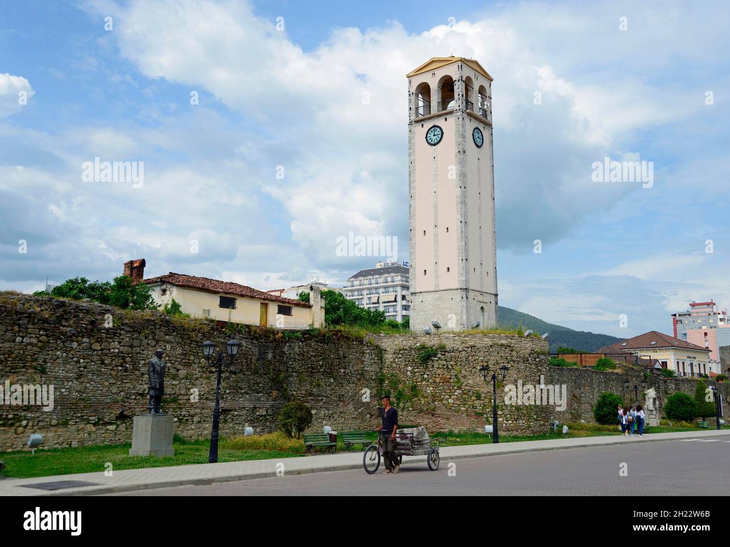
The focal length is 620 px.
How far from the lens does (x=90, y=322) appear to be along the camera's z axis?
1913cm

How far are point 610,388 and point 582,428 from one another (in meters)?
10.8

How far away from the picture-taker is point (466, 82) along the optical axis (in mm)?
58036

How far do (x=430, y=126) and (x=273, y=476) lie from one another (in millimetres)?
47117

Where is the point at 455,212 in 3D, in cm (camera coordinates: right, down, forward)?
(787, -534, 5429)

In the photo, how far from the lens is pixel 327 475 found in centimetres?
1421

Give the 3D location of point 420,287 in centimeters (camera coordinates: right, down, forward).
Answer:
(503, 124, 5608)

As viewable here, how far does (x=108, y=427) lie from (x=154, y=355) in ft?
9.02

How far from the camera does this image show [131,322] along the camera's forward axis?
2033 cm

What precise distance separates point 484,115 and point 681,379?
29646 millimetres

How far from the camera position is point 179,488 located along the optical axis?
1171 centimetres

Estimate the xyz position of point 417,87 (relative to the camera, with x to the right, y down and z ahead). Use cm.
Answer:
(503, -1770, 5905)

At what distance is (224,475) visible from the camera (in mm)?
13008

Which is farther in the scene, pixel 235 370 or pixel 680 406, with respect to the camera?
pixel 680 406

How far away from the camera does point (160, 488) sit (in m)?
11.6

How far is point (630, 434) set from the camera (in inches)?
1298

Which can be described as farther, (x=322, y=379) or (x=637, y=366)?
(x=637, y=366)

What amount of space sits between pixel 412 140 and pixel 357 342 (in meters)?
31.9

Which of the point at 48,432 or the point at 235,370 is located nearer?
the point at 48,432

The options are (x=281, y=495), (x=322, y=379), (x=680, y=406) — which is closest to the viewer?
(x=281, y=495)

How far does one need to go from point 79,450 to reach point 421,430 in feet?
31.6

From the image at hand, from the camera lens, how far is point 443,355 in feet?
98.2

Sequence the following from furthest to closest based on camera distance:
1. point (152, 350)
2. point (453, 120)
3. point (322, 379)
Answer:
point (453, 120), point (322, 379), point (152, 350)
